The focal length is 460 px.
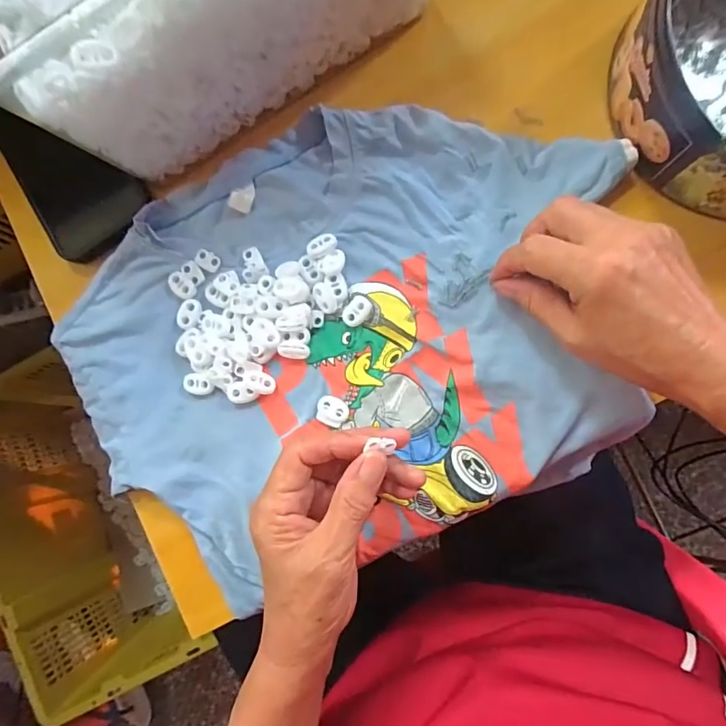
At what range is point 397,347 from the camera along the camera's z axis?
0.319 m

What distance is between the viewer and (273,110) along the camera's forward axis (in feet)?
1.120

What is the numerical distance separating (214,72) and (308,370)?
196mm

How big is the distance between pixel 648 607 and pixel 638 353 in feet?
0.891

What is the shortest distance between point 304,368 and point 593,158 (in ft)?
0.795

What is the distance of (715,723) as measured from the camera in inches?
10.38

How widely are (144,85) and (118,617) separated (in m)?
0.849

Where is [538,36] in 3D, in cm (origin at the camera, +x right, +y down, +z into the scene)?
(12.9, -23.9, 32.9)

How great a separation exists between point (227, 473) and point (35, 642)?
1.961ft

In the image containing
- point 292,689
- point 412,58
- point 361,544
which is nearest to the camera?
point 292,689

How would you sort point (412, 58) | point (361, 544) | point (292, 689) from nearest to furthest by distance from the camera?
point (292, 689), point (361, 544), point (412, 58)

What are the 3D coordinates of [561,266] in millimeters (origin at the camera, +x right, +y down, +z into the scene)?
(108, -52, 243)

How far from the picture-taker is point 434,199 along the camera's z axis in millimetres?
321

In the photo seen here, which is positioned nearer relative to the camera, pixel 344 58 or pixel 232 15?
pixel 232 15

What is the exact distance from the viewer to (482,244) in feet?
1.037

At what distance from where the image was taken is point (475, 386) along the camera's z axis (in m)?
0.306

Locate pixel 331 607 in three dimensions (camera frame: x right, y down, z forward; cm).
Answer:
(-1.7, 13.2, 24.8)

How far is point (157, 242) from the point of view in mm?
335

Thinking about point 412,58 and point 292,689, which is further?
point 412,58

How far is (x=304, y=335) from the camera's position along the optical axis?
324mm

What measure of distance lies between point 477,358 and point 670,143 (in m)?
0.171

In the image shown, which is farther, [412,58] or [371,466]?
[412,58]

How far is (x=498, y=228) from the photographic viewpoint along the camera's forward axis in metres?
0.314
